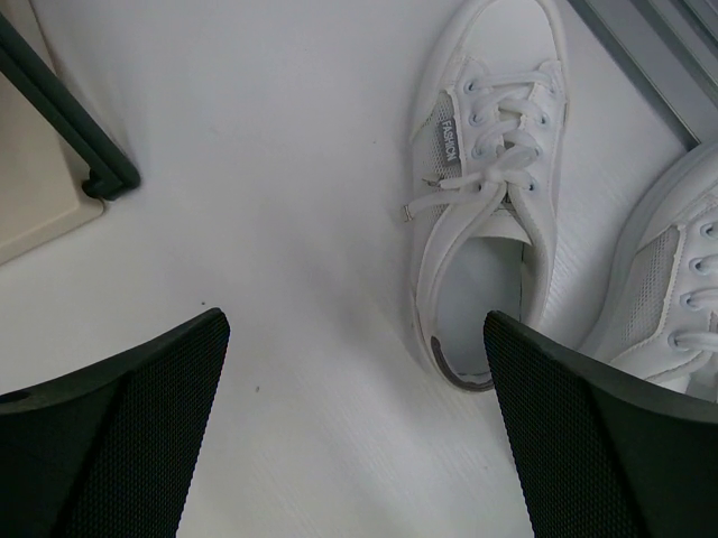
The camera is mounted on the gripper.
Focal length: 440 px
Tell me the distance from the viewpoint to the point at (642, 26). (in cm) Roughly is fine. Use a full sentence. -> From the viewpoint of this photo, the point at (642, 26) is 27 cm away.
Quick check: how far is the point at (147, 509) from the point at (427, 402) in cm? Roughly is fine. Use a full sentence. -> The distance of the point at (147, 509) from the point at (427, 402) is about 21 cm.
Which is more close to camera, the point at (175, 344) or the point at (95, 360)? Use a full sentence. -> Between the point at (175, 344) and the point at (95, 360), the lens is nearest to the point at (175, 344).
Is the point at (427, 402) nearer to the camera than the point at (147, 509), or the other way round? Use a full sentence. -> Between the point at (147, 509) and the point at (427, 402), the one more in the foreground is the point at (147, 509).
What is the distance between the point at (572, 202) and the point at (175, 344), measured point to point in cm? Roughly is fine. Use a full sentence. -> The straight-line distance between the point at (572, 202) and the point at (175, 344) is 25 cm.
Who's closer to the camera, the point at (572, 202) or the point at (135, 251)? Use a full sentence. -> Of the point at (135, 251) and the point at (572, 202), the one nearer the lens is the point at (572, 202).
Measure the straight-line distance from the point at (135, 251) to the point at (642, 26). (in cm) Roughly is fine. Use a full sentence. -> The straight-line distance between the point at (135, 251) and the point at (642, 26) is 37 cm.
